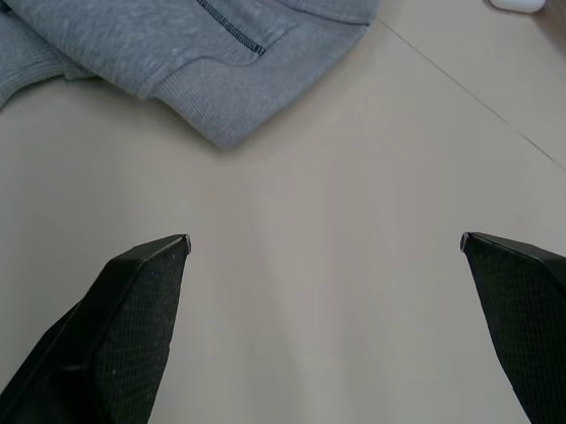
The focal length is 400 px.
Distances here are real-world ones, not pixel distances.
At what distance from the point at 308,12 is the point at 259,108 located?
0.301 ft

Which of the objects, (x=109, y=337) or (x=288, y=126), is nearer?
(x=109, y=337)

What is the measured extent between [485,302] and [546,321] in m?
0.024

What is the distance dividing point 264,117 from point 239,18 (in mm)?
73

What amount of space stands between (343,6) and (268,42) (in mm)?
63

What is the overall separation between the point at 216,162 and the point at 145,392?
0.526 ft

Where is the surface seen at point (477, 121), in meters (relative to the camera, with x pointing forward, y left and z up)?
(0.289, -0.141, 0.066)

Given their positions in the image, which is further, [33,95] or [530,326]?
[33,95]

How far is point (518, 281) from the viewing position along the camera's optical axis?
0.079 meters

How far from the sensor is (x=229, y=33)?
228mm

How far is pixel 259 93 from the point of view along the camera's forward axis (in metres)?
0.208

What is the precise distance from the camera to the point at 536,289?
7.3cm

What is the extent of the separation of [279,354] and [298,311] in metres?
0.022

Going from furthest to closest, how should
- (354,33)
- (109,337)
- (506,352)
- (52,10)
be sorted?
(354,33)
(52,10)
(506,352)
(109,337)

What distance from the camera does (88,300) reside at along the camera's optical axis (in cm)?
6.5

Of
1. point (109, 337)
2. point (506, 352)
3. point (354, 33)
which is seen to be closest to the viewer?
point (109, 337)

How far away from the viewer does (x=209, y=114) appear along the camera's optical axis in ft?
0.630

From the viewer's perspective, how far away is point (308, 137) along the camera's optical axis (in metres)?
0.240

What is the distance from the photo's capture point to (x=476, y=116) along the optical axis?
0.955 feet

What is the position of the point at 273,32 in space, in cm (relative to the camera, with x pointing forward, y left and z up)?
(23.7, 0.5, 10.7)

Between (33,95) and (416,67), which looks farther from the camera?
(416,67)

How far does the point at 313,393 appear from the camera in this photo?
18.6 cm

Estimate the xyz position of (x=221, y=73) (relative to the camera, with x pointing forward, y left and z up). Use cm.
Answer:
(19.9, 3.1, 6.9)
